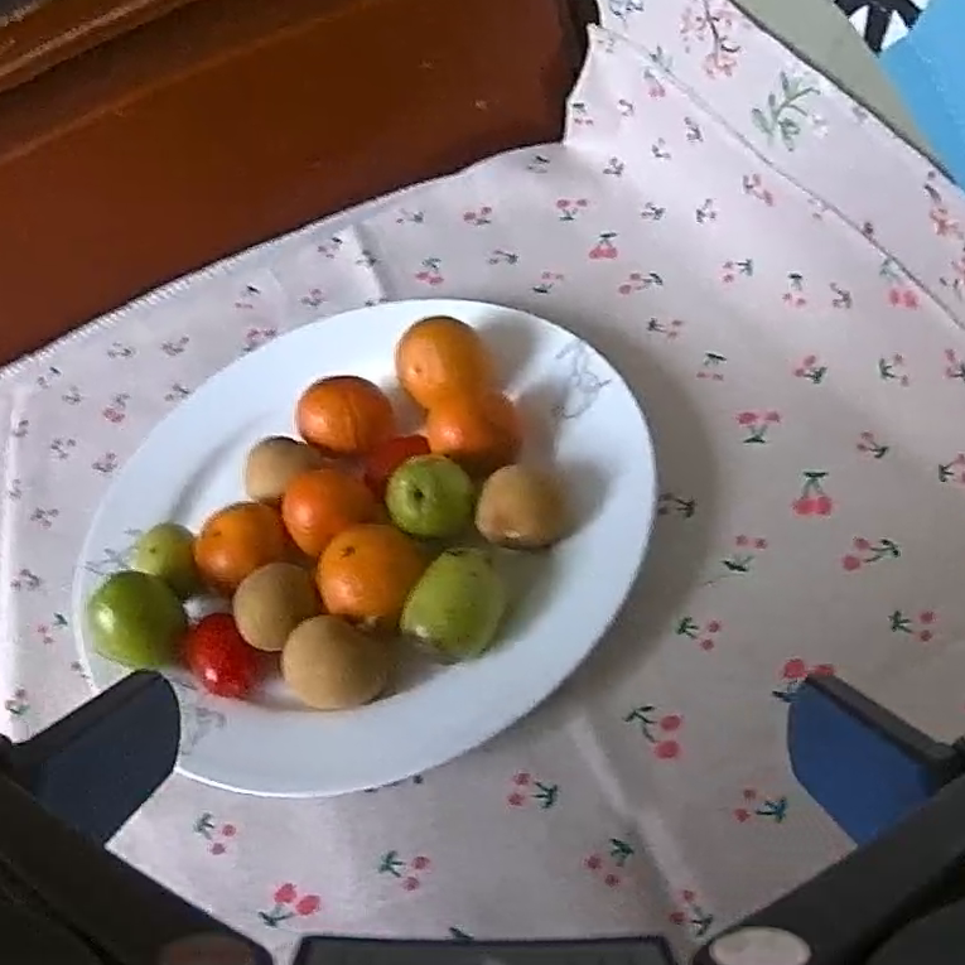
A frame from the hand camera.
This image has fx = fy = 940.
**Find the distance between the fruit at x=337, y=669 and the white plate at x=274, y=748. Report lengths in inches. Tell me briefly.**
Roughly 1.2 inches in a straight line.

**Could you tell me the width of the fruit at x=337, y=669 (inches)? Tell me briefly.**
About 1.2 inches.

